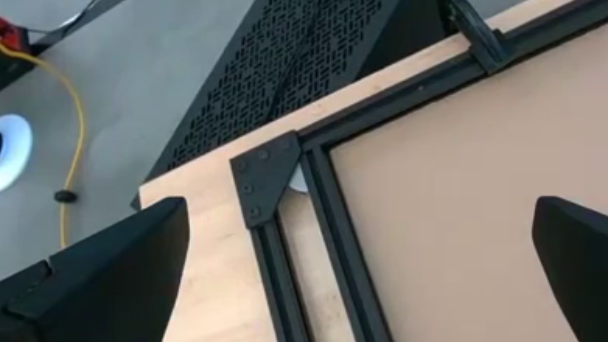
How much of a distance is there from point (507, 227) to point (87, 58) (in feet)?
4.998

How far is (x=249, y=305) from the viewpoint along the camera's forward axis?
403mm

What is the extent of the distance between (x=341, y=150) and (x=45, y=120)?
1437 mm

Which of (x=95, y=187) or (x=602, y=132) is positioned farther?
(x=95, y=187)

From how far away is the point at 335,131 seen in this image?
1.268 feet

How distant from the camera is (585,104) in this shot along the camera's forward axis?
31.3 centimetres

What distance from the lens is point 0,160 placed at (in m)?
1.569

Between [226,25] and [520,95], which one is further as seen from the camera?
[226,25]

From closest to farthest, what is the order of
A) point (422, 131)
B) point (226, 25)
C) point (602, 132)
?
point (602, 132)
point (422, 131)
point (226, 25)

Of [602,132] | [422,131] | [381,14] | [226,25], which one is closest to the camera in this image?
[602,132]

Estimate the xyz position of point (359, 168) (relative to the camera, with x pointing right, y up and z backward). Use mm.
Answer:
(40, 2, -361)

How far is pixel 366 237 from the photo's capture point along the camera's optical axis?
0.347 meters

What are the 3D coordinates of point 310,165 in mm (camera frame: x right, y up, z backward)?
(5, 5, -389)

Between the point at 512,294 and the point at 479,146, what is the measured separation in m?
0.095

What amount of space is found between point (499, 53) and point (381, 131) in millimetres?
96

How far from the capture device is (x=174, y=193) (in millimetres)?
465

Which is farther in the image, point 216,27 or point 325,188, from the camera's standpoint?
point 216,27

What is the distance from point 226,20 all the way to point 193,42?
0.364ft

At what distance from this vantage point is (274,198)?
392 millimetres

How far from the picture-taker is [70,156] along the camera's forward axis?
1.453 meters

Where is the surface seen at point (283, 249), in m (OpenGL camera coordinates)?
(-0.015, -0.060, -0.393)

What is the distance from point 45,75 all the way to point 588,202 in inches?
66.00

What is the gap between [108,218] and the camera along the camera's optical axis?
4.372 ft
